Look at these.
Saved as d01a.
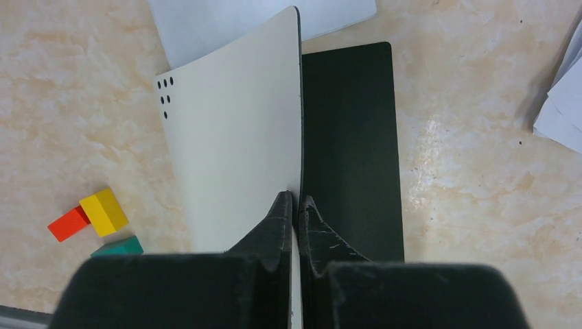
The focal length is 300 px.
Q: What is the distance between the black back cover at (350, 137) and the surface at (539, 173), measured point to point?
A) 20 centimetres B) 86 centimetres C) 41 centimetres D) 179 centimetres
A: A
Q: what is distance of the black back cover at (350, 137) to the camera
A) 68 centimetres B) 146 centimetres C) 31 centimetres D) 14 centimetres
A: C
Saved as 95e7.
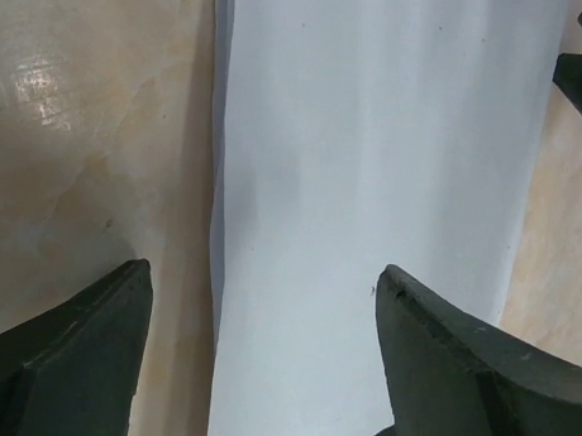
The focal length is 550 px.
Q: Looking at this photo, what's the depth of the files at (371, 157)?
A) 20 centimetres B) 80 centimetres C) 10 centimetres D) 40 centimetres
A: A
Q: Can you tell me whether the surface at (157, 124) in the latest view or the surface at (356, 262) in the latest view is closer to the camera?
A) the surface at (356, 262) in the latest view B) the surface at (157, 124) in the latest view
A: B
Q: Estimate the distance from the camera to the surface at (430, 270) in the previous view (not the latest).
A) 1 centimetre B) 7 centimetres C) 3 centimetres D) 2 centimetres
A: C
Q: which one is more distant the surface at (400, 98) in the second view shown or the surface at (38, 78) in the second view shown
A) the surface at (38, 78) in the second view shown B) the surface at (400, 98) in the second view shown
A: B
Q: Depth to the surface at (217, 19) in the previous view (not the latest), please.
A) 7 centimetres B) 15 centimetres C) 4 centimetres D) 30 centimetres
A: D
